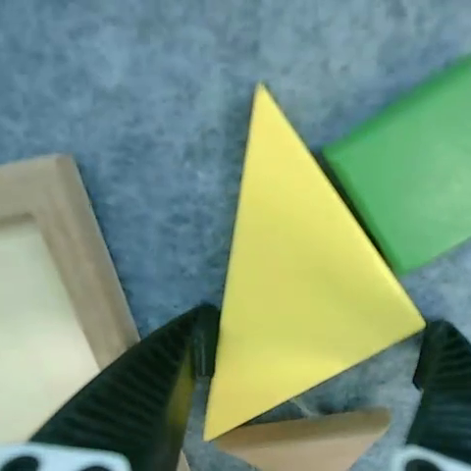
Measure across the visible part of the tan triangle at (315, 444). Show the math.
True size ≈ 4.0 cm
Edges: (237, 456), (380, 436)
Apparent size = √((380 - 237)² + (456 - 436)²) = 144 px
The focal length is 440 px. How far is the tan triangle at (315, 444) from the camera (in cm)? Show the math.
Depth = focal length · true size / apparent size = 440 · 4.0 / 144 = 12.2 cm
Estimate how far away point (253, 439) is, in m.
0.126
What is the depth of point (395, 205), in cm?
9.5
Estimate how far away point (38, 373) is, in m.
0.124
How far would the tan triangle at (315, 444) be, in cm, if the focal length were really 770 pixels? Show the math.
Depth = focal length · true size / apparent size = 770 · 4.0 / 144 = 21.4 cm
